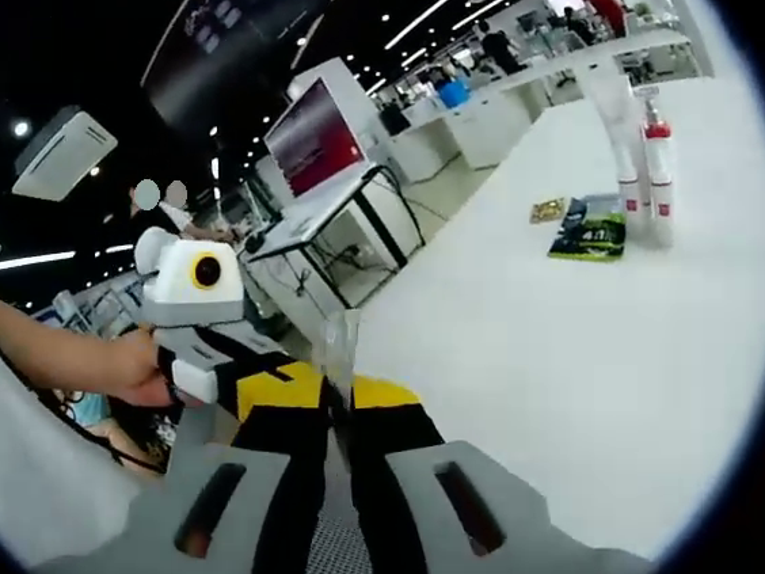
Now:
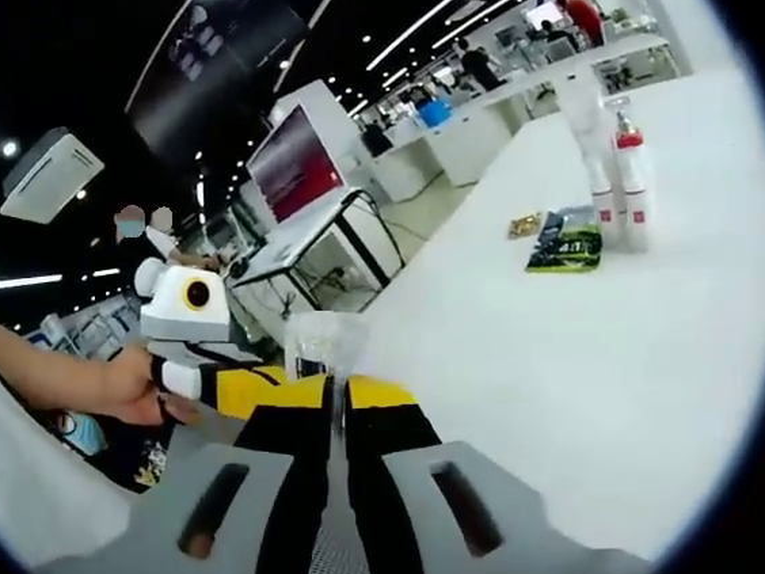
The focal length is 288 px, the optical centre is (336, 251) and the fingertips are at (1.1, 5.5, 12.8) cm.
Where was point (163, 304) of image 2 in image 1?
[168, 286]
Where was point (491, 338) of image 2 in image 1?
[512, 324]
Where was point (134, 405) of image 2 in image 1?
[140, 389]
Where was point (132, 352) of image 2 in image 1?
[137, 337]
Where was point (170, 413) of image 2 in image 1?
[179, 398]
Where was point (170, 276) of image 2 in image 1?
[176, 252]
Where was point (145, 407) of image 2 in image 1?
[152, 391]
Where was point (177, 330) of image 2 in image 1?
[183, 314]
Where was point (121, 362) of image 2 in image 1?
[126, 347]
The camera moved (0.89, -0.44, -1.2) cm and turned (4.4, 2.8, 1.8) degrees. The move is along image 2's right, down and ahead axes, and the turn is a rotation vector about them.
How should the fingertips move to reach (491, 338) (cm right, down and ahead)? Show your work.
In image 1: (512, 324)
Lens distortion: too large to triangulate
Depth ≈ 29.4 cm
Right of the camera ≈ 18.4 cm
Down from the camera ≈ 10.3 cm
From the fingertips = (right, down, depth) − fingertips = (18.4, 10.3, 29.4) − (1.1, 5.5, 12.8) = (17.3, 4.8, 16.6) cm
If I closed now, would that point be between the fingertips? no
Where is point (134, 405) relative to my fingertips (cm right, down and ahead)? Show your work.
In image 1: (140, 389)
Lens distortion: too large to triangulate
Depth ≈ 19.4 cm
Right of the camera ≈ -19.2 cm
Down from the camera ≈ 14.6 cm
From the fingertips = (right, down, depth) − fingertips = (-19.2, 14.6, 19.4) − (1.1, 5.5, 12.8) = (-20.3, 9.1, 6.6) cm
If I closed now, would that point be between the fingertips? no
